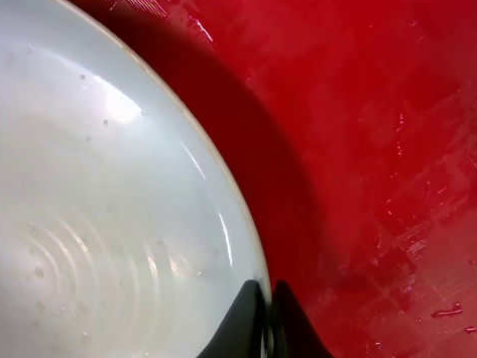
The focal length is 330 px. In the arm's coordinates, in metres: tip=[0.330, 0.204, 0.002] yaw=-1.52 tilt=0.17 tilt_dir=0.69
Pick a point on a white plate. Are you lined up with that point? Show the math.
White plate: at (104, 251)
Spot straight below the gripper: (268, 276)
Offset right in the image ≈ -0.052 m
Offset up in the image ≈ 0.008 m
Image right, in the arm's axes = (cos(yaw), sin(yaw)) = (cos(-1.52), sin(-1.52)) = (0.051, -0.999)
Image up, in the arm's axes = (-sin(yaw), cos(yaw)) = (0.999, 0.051)
Move = offset right × image right + offset up × image up = -0.052 × (0.051, -0.999) + 0.008 × (0.999, 0.051) = (0.005, 0.052) m
Target = tip + move = (0.330, 0.204) + (0.005, 0.052) = (0.335, 0.256) m
Length of the move = √(0.005² + 0.052²) = 0.052 m
Lined up (within 0.02 m)? 0.052 ≥ 0.02, so no
